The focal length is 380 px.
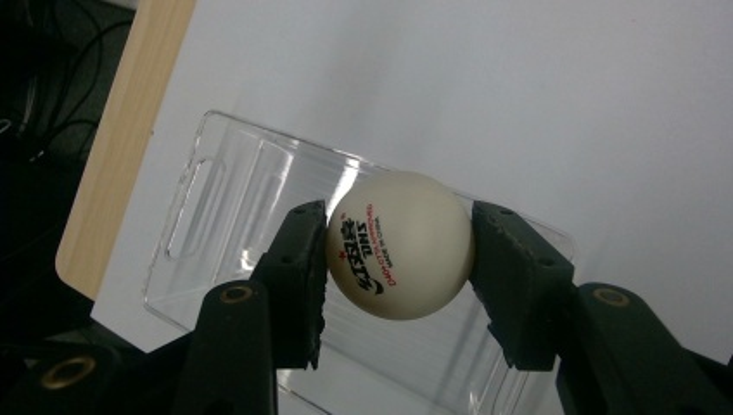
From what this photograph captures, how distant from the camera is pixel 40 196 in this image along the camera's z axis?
1.138 meters

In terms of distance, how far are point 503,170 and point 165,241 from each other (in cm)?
33.1

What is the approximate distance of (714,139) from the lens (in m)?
0.254

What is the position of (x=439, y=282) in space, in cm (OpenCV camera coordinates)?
(1.6, 1.6, 8.1)

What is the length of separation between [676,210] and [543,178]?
89 mm

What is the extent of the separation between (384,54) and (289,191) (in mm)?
145

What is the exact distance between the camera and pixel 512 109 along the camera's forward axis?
290mm

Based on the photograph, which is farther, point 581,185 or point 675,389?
point 581,185

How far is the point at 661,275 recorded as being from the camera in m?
0.261

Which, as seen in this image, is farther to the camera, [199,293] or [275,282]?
[199,293]

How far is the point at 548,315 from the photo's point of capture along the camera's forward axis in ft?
0.236

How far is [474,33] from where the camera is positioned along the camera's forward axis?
299 mm

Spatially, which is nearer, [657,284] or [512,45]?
[657,284]

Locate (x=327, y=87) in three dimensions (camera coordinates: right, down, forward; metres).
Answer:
(-0.035, -0.107, 0.334)

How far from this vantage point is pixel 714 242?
0.253 metres

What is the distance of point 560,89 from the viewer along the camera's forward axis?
281 mm

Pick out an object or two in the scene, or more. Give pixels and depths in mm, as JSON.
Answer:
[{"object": "bin", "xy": [215, 215], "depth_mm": 362}]

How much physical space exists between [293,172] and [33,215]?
121.8 centimetres
